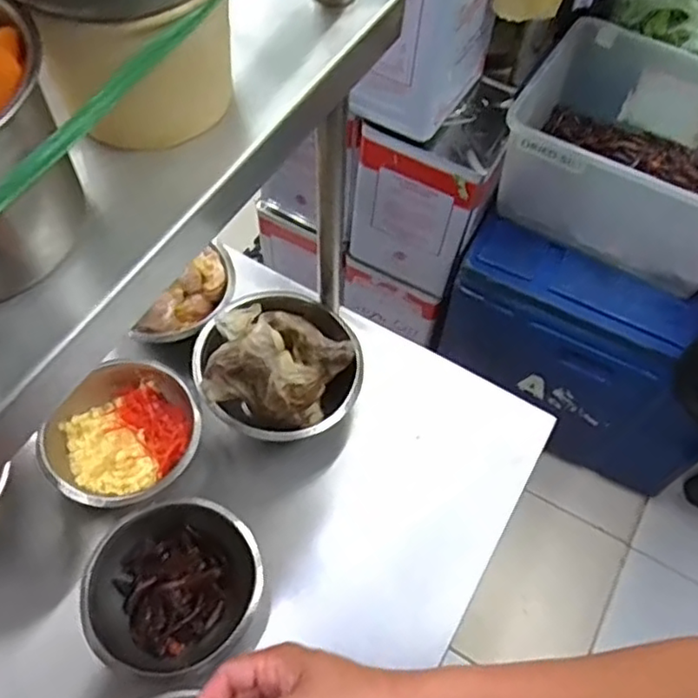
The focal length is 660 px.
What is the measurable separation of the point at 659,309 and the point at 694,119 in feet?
1.219

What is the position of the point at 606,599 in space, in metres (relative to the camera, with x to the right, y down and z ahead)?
(0.594, 0.578, 1.517)

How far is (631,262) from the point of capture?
1202 mm

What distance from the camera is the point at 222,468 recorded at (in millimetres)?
695

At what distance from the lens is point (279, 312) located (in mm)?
685

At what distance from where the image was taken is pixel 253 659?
469mm

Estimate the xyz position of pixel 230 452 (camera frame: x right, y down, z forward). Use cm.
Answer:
(-12.7, 11.1, 70.2)

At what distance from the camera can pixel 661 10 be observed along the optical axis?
1.338 meters

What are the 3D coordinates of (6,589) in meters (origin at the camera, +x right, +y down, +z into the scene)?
(-0.338, 0.238, 0.649)

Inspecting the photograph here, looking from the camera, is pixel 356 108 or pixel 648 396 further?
pixel 648 396

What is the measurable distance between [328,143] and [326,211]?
83 millimetres

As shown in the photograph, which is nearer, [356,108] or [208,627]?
[208,627]

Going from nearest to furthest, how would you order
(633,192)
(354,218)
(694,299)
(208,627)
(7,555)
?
1. (208,627)
2. (7,555)
3. (633,192)
4. (694,299)
5. (354,218)

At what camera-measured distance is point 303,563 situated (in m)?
0.672

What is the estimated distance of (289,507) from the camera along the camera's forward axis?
27.21 inches

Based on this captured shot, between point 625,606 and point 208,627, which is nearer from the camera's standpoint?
point 208,627

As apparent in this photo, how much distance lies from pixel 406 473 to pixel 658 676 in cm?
33.4

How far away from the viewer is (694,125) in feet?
4.078

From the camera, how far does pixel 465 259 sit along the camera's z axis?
1264mm

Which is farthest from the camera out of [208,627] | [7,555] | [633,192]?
[633,192]

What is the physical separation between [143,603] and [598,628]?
1240 millimetres

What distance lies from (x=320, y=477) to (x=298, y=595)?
11.9cm

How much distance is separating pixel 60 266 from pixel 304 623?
0.459m
